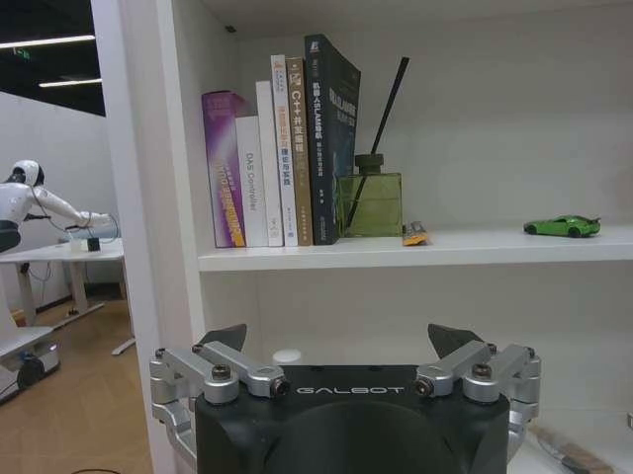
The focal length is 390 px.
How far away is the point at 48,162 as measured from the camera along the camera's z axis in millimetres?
3822

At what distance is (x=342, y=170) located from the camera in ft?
1.880

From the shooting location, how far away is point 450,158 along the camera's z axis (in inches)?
25.39

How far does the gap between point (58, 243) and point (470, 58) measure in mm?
4272

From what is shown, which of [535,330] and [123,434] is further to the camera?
[123,434]

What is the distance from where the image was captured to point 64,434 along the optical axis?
74.53 inches

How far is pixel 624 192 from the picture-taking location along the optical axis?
2.028ft

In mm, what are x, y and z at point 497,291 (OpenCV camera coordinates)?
(313, 86, 670)

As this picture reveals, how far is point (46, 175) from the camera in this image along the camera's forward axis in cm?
378.2

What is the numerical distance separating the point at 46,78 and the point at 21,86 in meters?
0.359

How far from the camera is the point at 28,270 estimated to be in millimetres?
3071

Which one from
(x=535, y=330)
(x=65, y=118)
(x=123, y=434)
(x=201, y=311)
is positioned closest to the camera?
(x=201, y=311)

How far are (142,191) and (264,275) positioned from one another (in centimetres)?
27.7

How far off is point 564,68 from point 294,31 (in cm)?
42.9

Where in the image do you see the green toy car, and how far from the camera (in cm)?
(563, 225), 46.2 cm

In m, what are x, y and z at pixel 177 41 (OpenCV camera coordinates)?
(-0.160, -0.231, 0.442)

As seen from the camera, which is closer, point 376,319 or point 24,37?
point 376,319

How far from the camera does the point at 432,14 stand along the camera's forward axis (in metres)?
0.578
